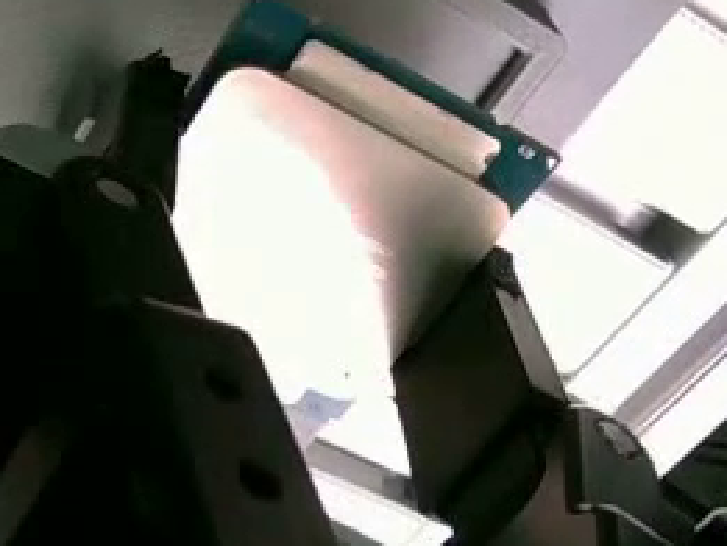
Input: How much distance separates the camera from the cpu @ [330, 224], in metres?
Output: 0.149
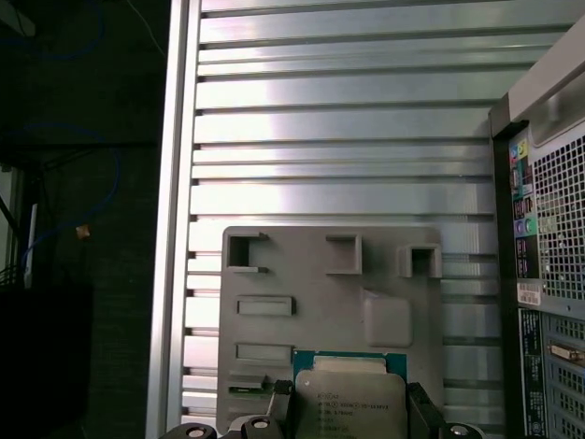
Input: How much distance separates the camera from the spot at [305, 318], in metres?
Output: 0.361
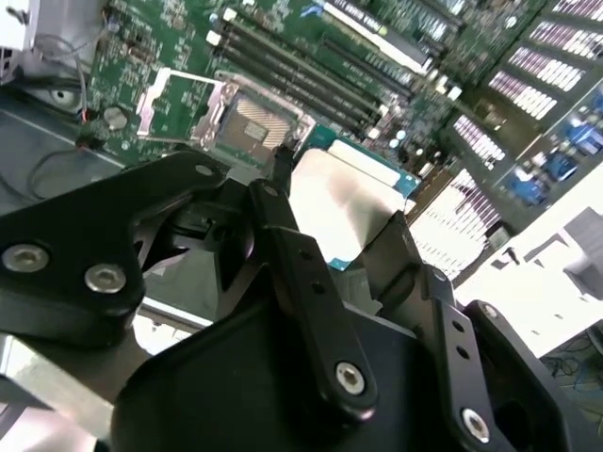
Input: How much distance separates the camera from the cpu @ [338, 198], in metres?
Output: 0.146
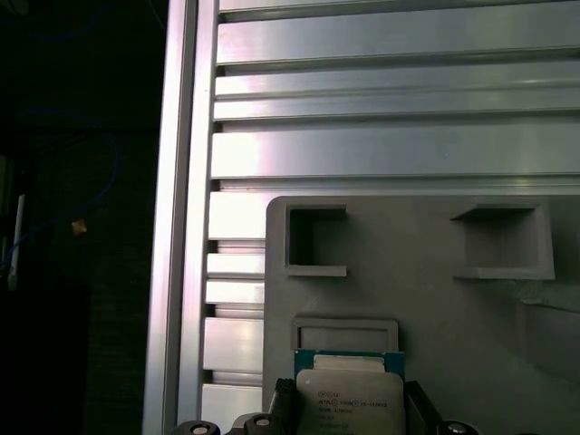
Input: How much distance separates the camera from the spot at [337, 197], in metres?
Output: 0.195
